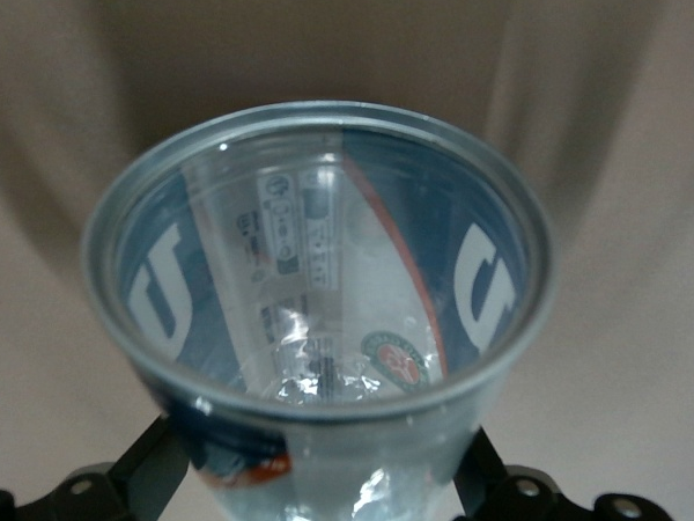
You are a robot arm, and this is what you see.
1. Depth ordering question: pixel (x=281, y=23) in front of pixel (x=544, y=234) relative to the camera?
yes
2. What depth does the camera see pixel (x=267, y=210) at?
4.9 inches
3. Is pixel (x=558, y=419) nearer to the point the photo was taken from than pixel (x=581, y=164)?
no
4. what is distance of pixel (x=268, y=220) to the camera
5.0 inches
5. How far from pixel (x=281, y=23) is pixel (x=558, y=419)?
8.9 inches
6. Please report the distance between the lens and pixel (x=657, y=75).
4.0 inches
